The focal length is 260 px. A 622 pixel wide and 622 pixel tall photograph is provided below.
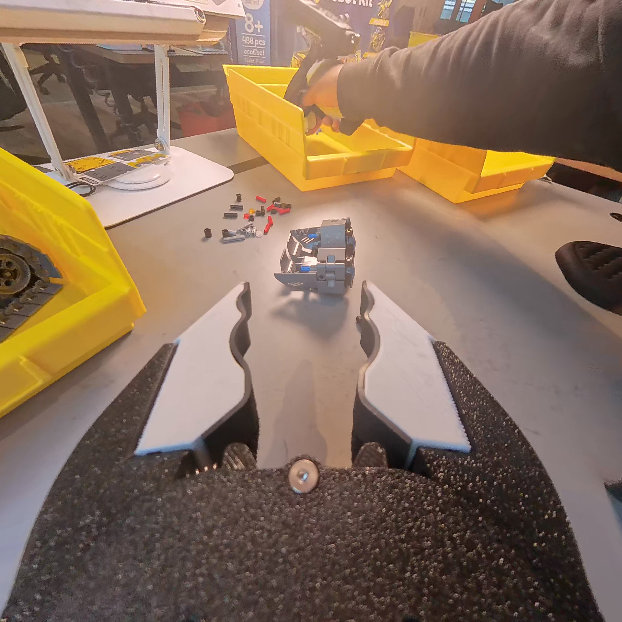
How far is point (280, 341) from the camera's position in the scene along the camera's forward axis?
0.217 metres

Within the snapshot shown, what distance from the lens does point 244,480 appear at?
0.051 m

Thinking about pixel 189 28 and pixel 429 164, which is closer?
pixel 189 28

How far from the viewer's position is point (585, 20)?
0.201m

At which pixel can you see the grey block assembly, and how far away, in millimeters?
[319, 259], 226 millimeters

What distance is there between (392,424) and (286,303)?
0.615ft

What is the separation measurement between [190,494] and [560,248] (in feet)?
1.554

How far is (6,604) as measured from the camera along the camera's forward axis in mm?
97

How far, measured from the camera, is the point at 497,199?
0.449 meters

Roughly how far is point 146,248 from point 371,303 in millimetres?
263

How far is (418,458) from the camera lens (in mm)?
62

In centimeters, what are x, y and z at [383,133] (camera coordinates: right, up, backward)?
(12.5, 30.5, -45.0)

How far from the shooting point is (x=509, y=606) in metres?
0.038

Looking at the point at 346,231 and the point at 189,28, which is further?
the point at 189,28

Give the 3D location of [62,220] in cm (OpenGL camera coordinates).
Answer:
(-15.7, 5.7, -16.5)

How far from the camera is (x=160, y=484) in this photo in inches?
2.13

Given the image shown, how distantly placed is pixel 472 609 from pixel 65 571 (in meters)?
0.064

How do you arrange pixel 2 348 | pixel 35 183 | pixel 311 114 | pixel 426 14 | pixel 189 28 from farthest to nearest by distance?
pixel 426 14
pixel 311 114
pixel 189 28
pixel 35 183
pixel 2 348
